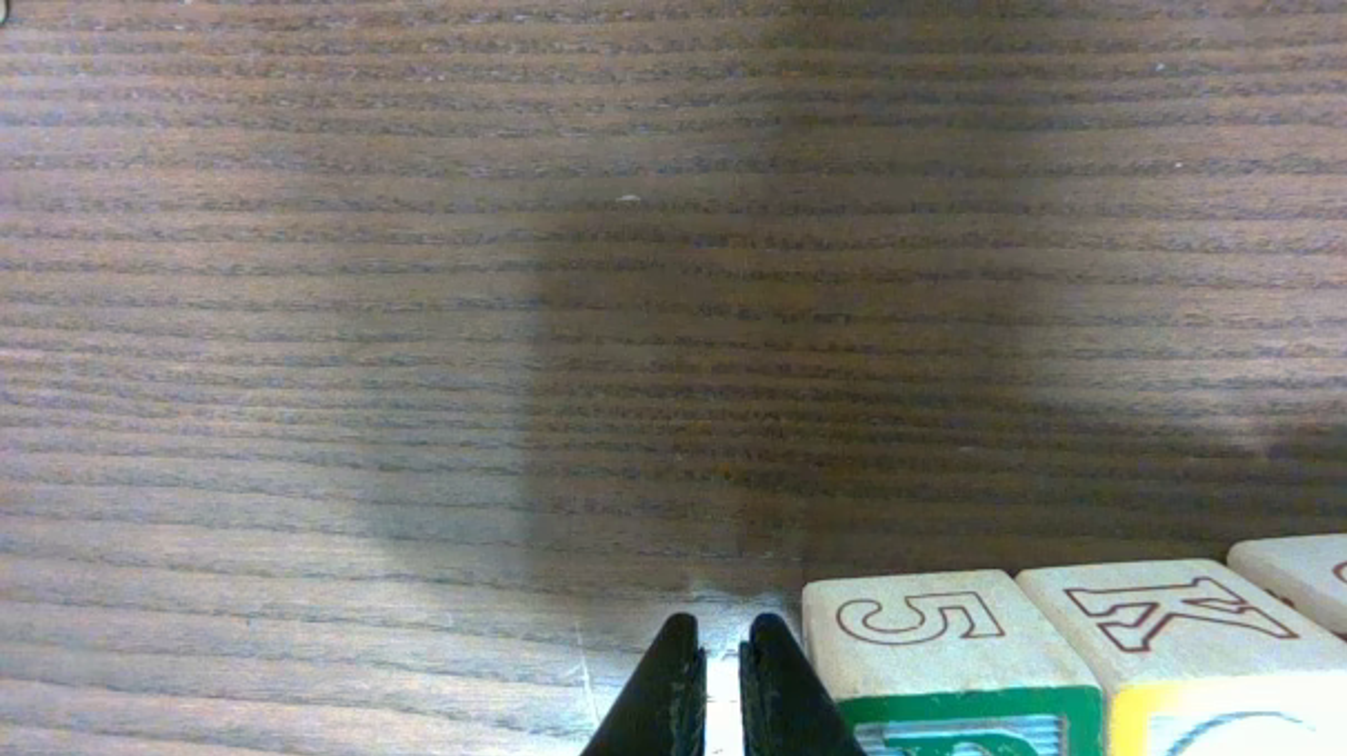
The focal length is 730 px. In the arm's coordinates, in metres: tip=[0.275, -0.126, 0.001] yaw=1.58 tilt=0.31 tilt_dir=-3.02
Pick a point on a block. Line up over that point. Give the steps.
Block: at (961, 685)
Going straight down, the gripper lands at: (712, 618)
Gap right in the image ≈ 0.028 m
Gap up in the image ≈ 0.007 m, ignoring height (the point only appears below the landing spot because of the viewpoint)
Image right, in the arm's axes = (cos(yaw), sin(yaw)) = (cos(1.58), sin(1.58)) = (-0.009, 1.000)
Image up, in the arm's axes = (-sin(yaw), cos(yaw)) = (-1.000, -0.009)
Move = gap right · image right + gap up · image up = 0.028 · (-0.009, 1.000) + 0.007 · (-1.000, -0.009) = (-0.007, 0.028) m
Target = tip + move = (0.275, -0.126) + (-0.007, 0.028) = (0.268, -0.098) m
Distance to move = √((-0.007)² + 0.028²) = 0.029 m
Lined up already (within 0.02 m)? 0.029 ≥ 0.02, so no
